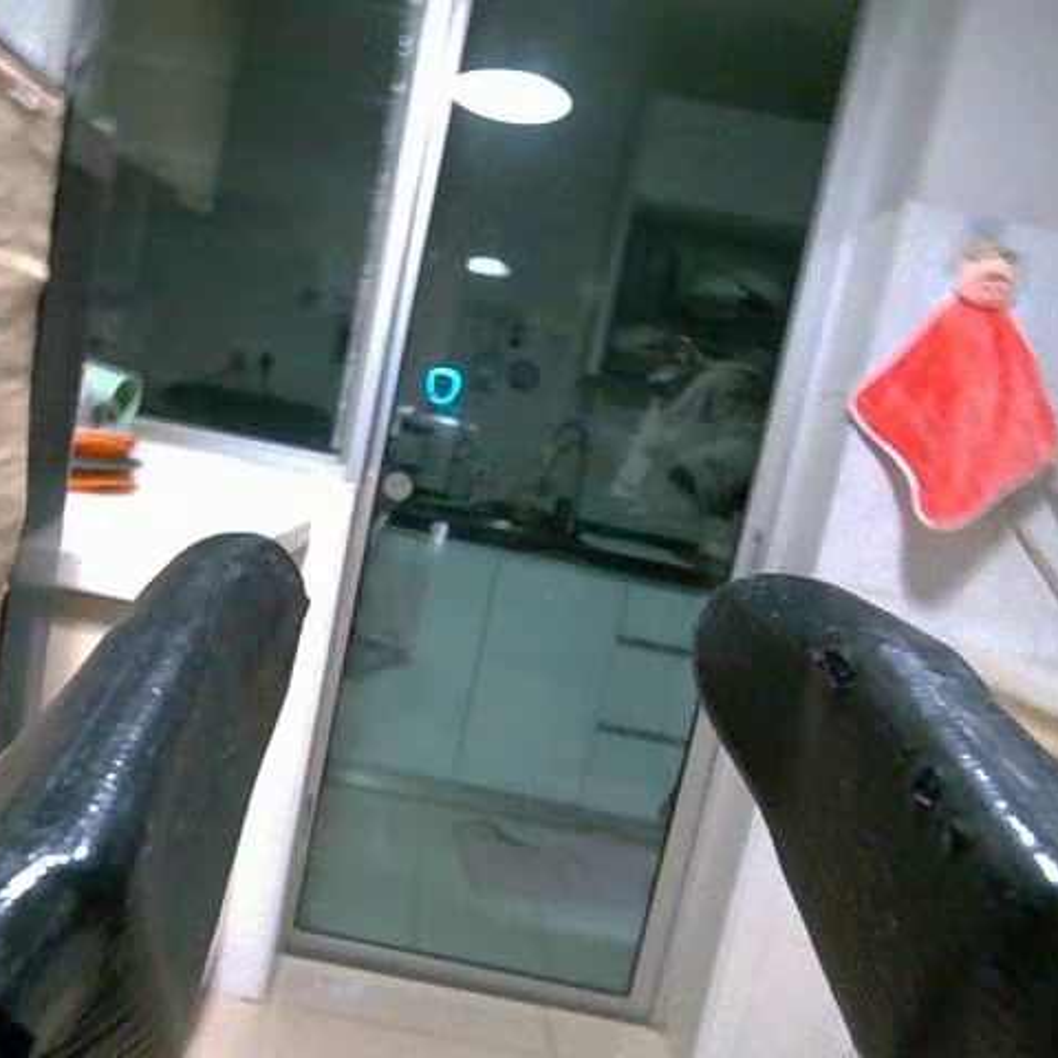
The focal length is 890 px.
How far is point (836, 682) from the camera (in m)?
0.074
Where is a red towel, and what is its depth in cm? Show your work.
Location: (953, 406)
Edge pixels: (912, 335), (1016, 488)
Apparent span = √((1016 − 912)² + (488 − 335)²) = 185 px
Physical span ≈ 20.8 cm
Depth = focal length × physical span ÷ apparent span = 890 × 20.8 ÷ 185 = 100.1 cm
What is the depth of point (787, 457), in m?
1.171
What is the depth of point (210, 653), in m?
0.074
